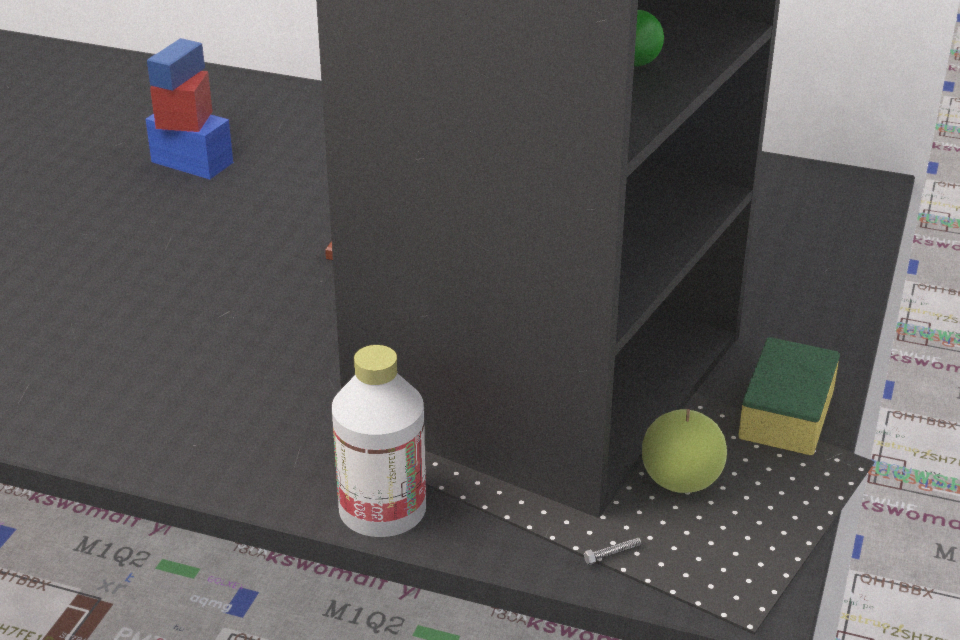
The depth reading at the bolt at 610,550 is 1.10 metres.
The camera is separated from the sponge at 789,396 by 1.20 metres.
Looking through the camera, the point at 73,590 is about 2.12 metres away.
